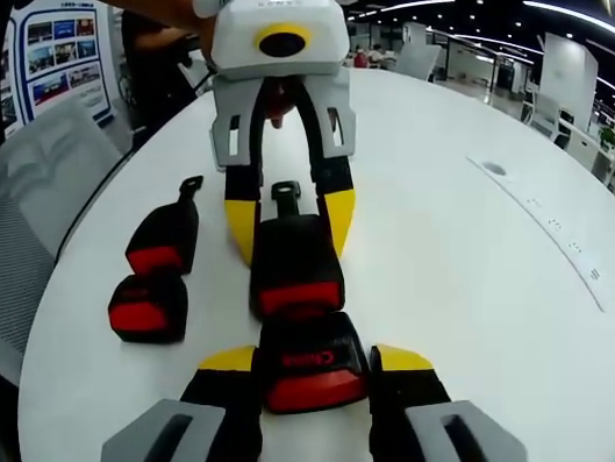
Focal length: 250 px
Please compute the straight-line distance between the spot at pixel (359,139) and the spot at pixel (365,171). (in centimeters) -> A string stretched from the spot at pixel (359,139) to the spot at pixel (365,171) would measure 10.7 cm.
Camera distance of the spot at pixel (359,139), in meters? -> Along the camera's viewing axis, the spot at pixel (359,139) is 0.348 m out.
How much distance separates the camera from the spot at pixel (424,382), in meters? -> Measured from the camera, the spot at pixel (424,382) is 0.068 m away.
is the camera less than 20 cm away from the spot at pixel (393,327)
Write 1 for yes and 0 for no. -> 1
